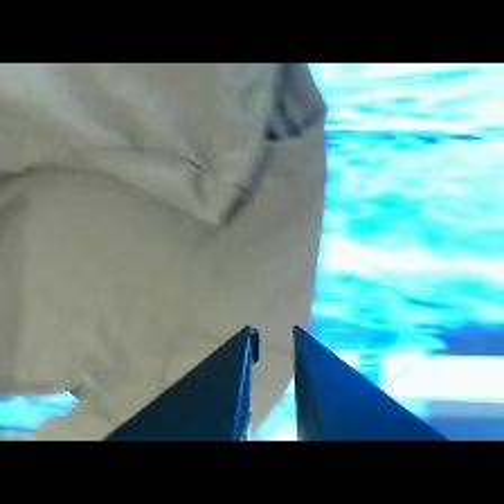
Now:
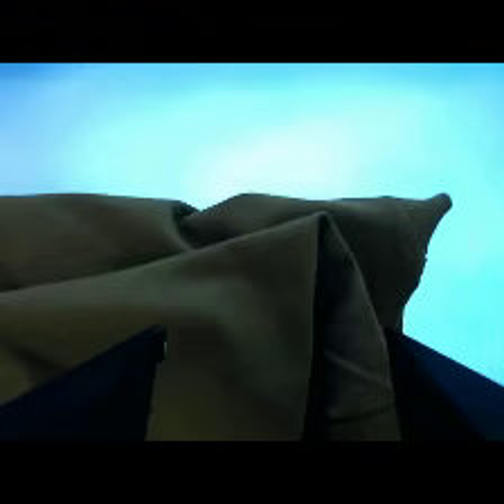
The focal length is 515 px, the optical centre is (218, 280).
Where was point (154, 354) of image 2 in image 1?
on the gripper
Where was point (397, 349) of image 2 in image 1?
on the gripper
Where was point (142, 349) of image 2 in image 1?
on the gripper
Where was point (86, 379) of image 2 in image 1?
on the gripper
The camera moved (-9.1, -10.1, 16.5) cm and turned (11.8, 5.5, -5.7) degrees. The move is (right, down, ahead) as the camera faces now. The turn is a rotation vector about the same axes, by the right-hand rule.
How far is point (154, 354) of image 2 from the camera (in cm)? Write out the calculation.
Same point in image 1: it moves with the camera, so can't triangulate
Estimated depth ≈ 15.7 cm
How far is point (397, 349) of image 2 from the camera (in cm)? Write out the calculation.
Same point in image 1: it moves with the camera, so can't triangulate
Estimated depth ≈ 15.2 cm
